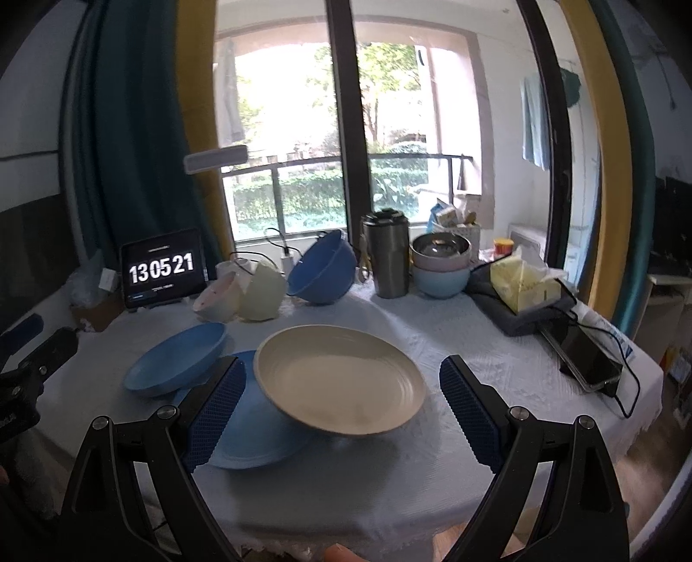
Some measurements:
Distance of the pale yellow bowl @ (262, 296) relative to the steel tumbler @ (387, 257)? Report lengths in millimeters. 242 millimeters
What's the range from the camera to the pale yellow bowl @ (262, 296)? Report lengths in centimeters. 45.0 centimeters
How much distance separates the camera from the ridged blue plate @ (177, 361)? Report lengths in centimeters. 36.4 centimeters
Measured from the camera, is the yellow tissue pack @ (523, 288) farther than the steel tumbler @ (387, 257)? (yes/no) no
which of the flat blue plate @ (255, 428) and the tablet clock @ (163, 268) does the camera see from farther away the tablet clock
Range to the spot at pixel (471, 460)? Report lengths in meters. 0.193 meters
